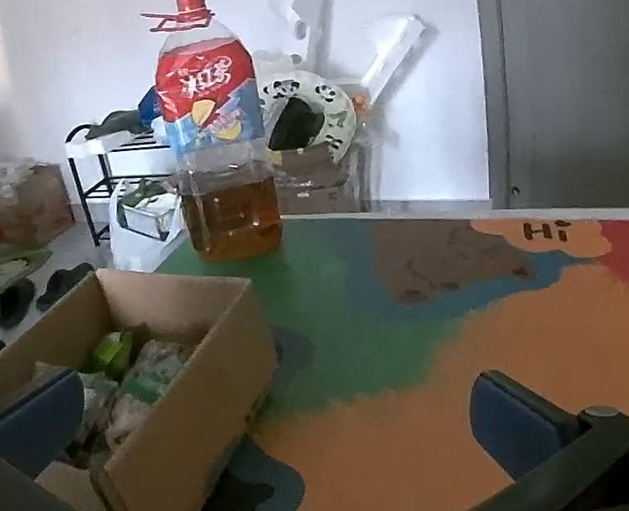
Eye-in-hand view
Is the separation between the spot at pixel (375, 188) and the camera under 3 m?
yes

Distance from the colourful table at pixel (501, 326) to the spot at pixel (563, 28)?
1.60 m

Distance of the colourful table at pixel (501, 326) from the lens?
0.50 m

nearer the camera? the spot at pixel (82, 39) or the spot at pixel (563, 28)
the spot at pixel (563, 28)

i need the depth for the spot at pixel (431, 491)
0.36 m

